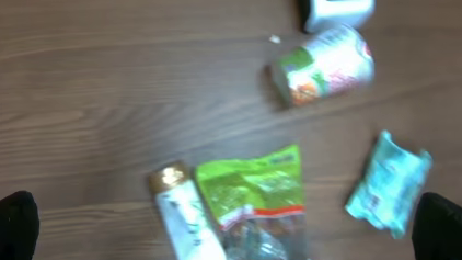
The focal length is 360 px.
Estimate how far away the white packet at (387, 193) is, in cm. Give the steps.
Real size: about 11.0 cm
Opposite edges: (372, 225), (408, 151)
Apparent size = sqrt((408 - 372)^2 + (225 - 151)^2) = 82 px
Distance from the camera = focal length * real size / apparent size = 360 * 11.0 / 82 = 48.3 cm
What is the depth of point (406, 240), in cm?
8.8
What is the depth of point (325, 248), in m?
0.475
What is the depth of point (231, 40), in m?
0.527
